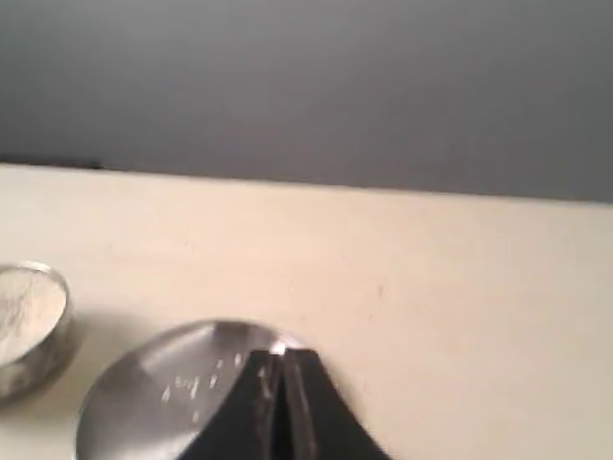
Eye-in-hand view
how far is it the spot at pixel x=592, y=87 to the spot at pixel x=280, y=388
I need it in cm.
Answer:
90
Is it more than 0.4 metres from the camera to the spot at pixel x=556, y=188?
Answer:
yep
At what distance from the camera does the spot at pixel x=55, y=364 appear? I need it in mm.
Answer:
506
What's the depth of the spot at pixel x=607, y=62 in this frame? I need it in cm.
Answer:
85
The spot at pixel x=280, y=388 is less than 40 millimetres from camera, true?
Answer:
nope
